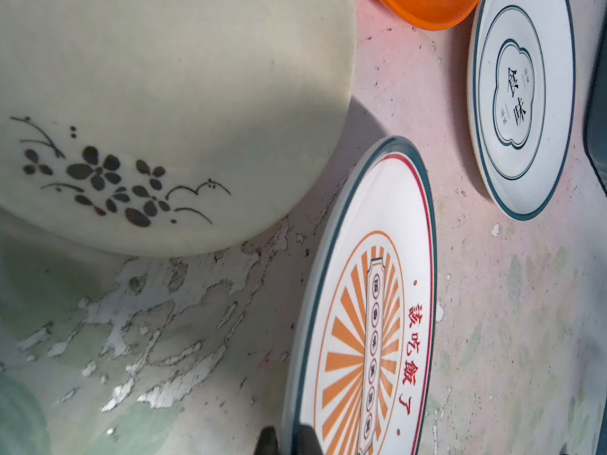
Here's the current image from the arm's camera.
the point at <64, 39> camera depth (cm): 10
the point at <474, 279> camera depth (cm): 28
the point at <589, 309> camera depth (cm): 50
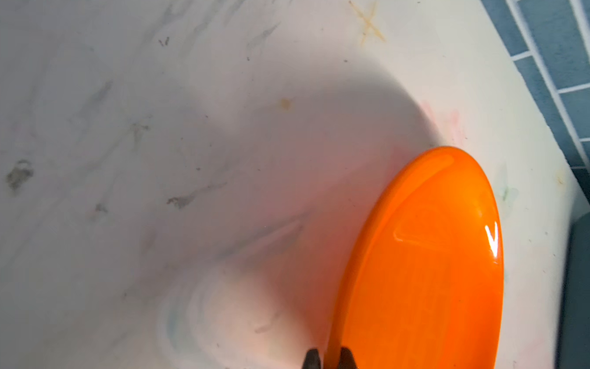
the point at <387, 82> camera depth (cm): 17
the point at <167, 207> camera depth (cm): 11
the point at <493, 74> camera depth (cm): 24
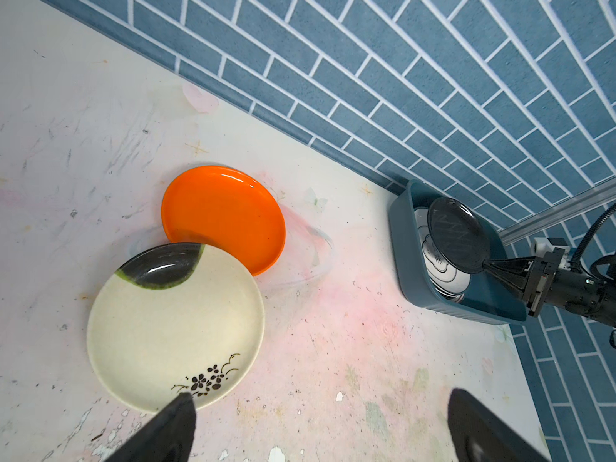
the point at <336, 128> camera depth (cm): 51
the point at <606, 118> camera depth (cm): 46
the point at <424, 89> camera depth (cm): 44
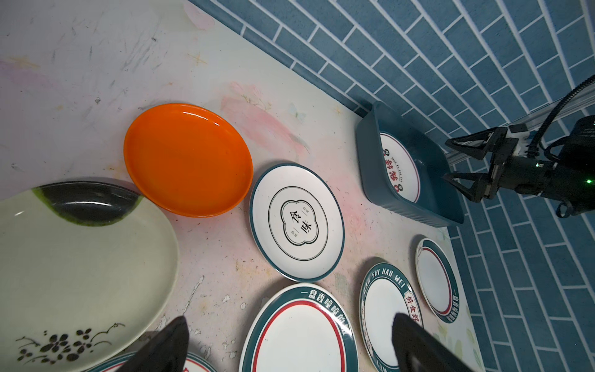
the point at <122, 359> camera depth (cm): 18
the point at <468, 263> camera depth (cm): 66
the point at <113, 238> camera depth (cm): 21
